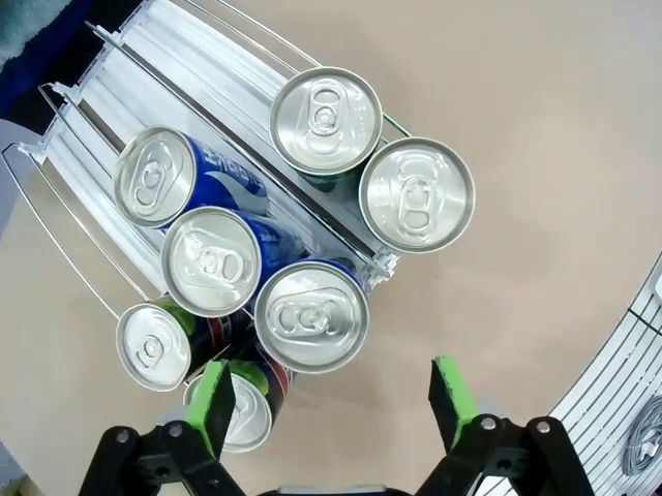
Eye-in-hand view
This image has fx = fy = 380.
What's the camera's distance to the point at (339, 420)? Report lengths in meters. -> 0.31 m
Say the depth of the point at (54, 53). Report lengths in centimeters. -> 25 cm
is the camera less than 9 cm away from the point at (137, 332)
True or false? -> false
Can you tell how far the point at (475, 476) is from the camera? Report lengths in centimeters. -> 8 cm
